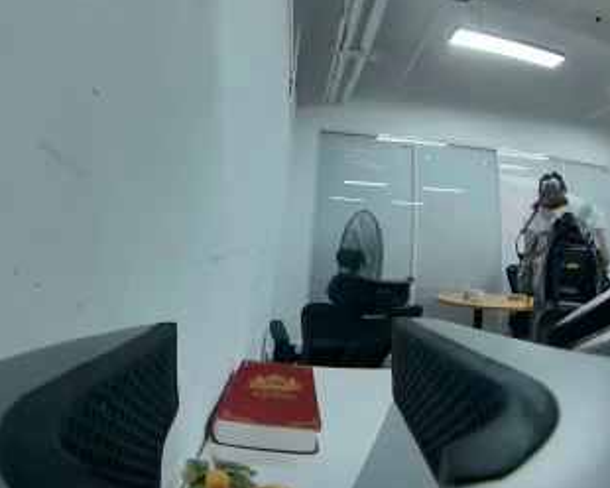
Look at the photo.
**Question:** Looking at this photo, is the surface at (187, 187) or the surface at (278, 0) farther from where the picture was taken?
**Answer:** The surface at (278, 0), it's more distant.

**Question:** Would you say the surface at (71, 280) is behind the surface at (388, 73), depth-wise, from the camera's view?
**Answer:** no

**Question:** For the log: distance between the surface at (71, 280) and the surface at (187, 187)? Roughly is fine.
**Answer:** About 7 inches.

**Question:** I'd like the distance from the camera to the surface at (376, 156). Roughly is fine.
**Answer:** It's about 118 inches away.

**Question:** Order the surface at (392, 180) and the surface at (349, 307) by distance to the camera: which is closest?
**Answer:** The surface at (349, 307) is in front.

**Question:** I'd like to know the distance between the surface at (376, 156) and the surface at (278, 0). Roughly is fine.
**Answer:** They're about 94 inches apart.

